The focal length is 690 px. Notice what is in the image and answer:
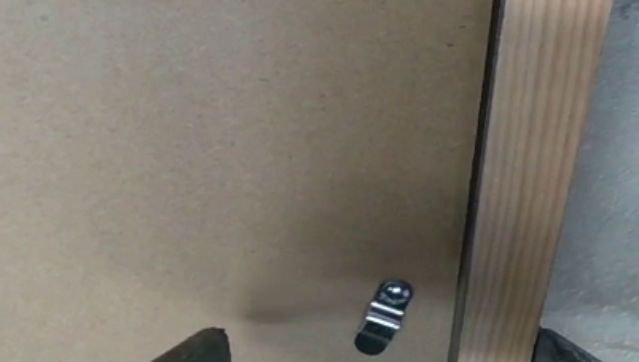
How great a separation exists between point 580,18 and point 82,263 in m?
0.125

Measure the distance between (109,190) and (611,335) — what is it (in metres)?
0.117

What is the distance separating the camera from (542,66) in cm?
9.9

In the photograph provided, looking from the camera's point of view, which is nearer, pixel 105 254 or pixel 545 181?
pixel 545 181

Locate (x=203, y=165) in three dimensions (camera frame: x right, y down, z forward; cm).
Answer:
(-2.3, -0.3, 14.4)

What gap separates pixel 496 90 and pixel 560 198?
2.2 cm

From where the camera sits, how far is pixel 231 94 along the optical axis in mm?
134

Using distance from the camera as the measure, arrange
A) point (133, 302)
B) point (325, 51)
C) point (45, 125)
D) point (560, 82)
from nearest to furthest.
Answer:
point (560, 82) < point (325, 51) < point (45, 125) < point (133, 302)

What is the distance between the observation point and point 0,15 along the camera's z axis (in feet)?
0.445

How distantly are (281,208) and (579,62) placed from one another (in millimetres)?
70

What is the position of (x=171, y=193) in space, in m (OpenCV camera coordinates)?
(-0.031, 0.003, 0.150)

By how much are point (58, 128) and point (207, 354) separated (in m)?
0.056

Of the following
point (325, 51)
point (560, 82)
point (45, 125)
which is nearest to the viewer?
point (560, 82)

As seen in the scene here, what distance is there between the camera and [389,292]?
150mm

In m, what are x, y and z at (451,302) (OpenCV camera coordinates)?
(0.029, 0.027, 0.148)

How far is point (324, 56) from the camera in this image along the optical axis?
0.126 m

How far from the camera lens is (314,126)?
134mm

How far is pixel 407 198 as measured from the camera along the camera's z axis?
0.451 feet

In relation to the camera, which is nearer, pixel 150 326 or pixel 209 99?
pixel 209 99

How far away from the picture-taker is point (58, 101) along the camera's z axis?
143 mm

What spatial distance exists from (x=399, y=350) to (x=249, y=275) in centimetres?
3.9

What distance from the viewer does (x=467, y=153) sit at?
129mm

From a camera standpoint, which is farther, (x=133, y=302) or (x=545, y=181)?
(x=133, y=302)
